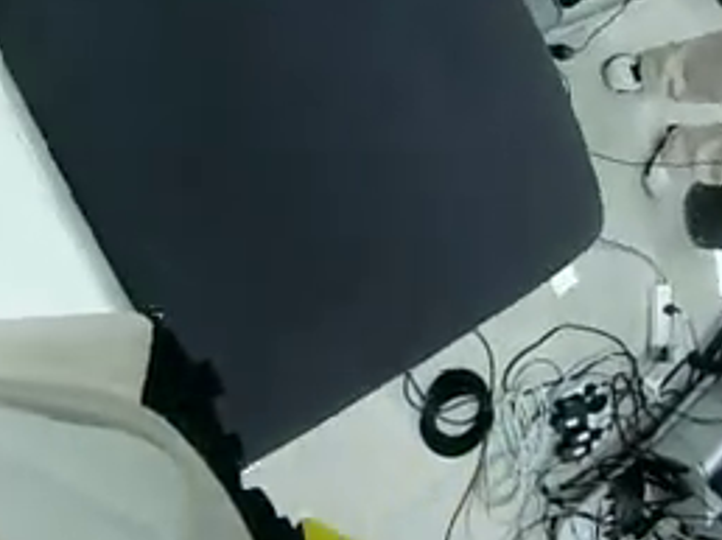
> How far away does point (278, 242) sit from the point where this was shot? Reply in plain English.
The distance between the lens and point (278, 242) is 0.386m.
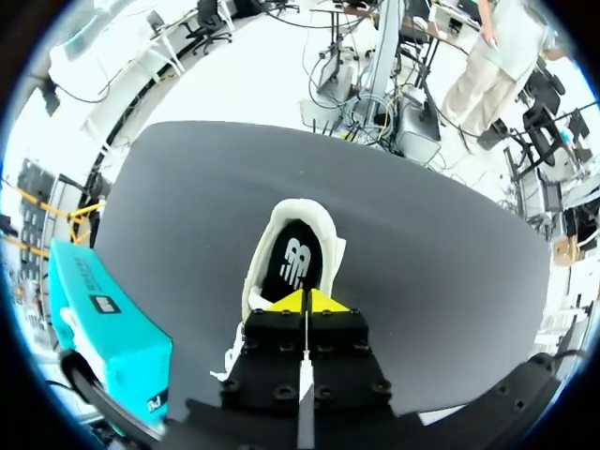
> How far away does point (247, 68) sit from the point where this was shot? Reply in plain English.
The distance between the lens and point (247, 68) is 1.498m.
